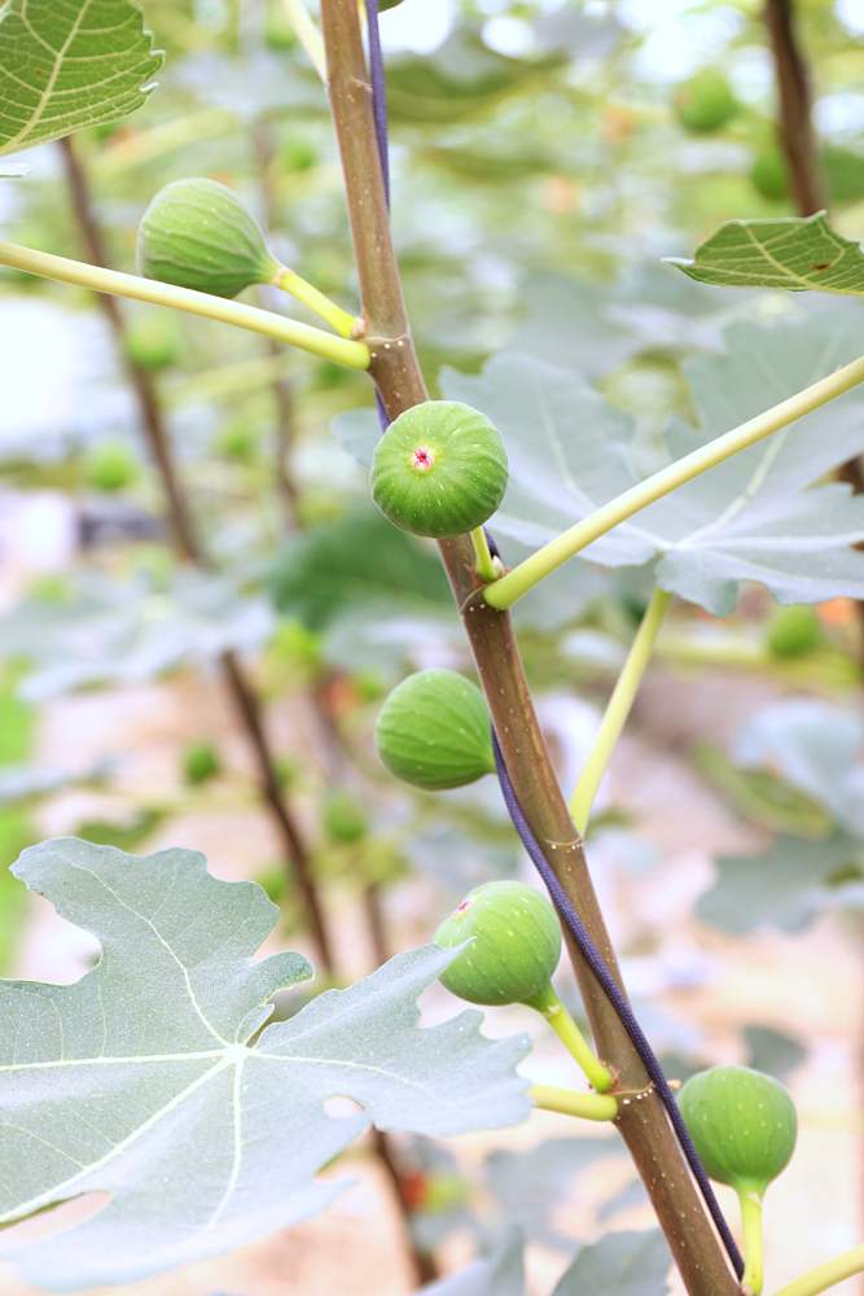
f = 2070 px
The fig on branch located at (204, 240) has a width of 3.6 centimeters.
The real width of the fig stem located at (618, 708) is roughly 0.6 centimeters.
The estimated distance from the purple string on stem located at (512, 798) to the fig stem located at (618, 708) is 4.3 centimeters.
The segment joining the fig on branch located at (204, 240) and the brown branch located at (196, 555) has a length of 70.0 centimeters.
Comparing the brown branch located at (196, 555) with the fig on branch located at (204, 240), the nearer to the camera is the fig on branch.
Seen from the camera, the purple string on stem located at (512, 798) lies at a depth of 49.3 centimeters.
